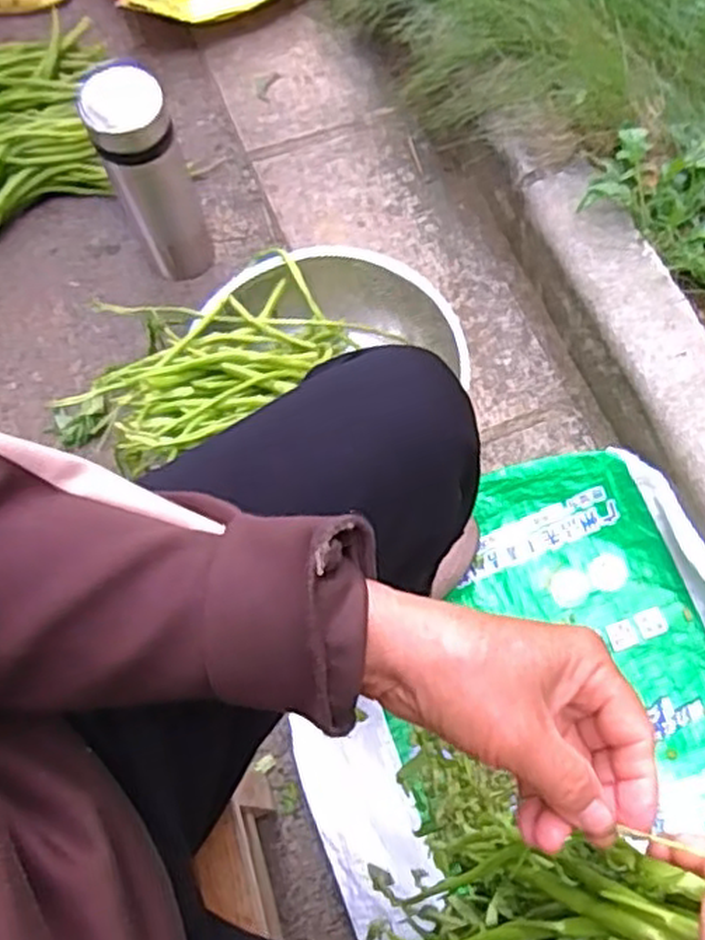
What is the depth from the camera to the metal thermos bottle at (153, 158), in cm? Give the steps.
Opposite edges: (102, 65), (203, 276)
True size across the line of sight ≈ 26.3 cm
Size in pixels = √((203 − 102)² + (276 − 65)²) = 234 px
Focal length ≈ 800 px
Depth = focal length × true size / size in pixels = 800 × 26.3 / 234 = 89.9 cm
